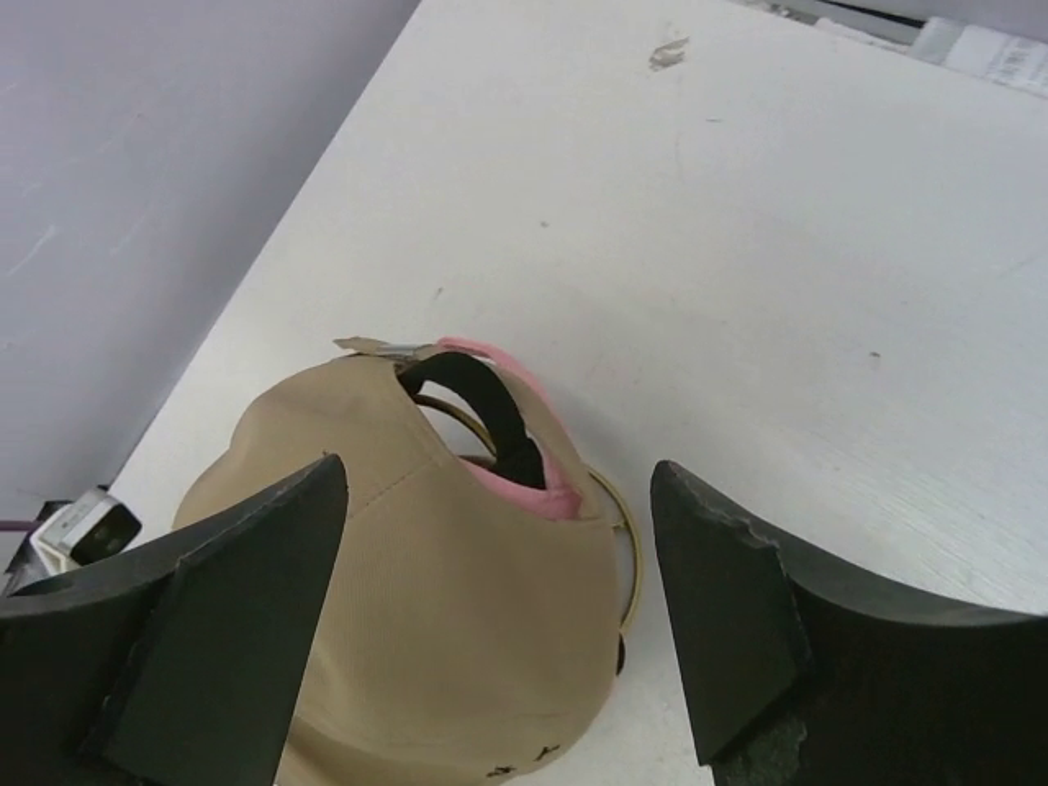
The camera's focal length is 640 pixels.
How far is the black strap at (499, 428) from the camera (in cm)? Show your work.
True size ≈ 6.2 cm
Opposite edges: (426, 359), (542, 468)
Size in pixels = √((542 - 426)² + (468 - 359)²) = 159 px
Distance from the camera = focal length × true size / size in pixels = 640 × 6.2 / 159 = 25.0 cm
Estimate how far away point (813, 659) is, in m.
0.07
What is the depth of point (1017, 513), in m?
0.32
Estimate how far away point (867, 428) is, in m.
0.36
